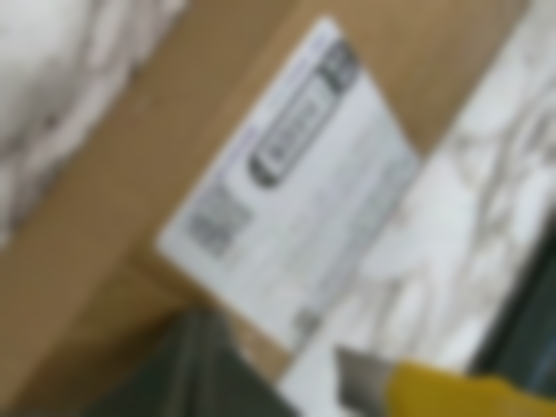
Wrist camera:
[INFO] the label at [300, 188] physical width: 75 millimetres
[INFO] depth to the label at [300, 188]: 154 millimetres
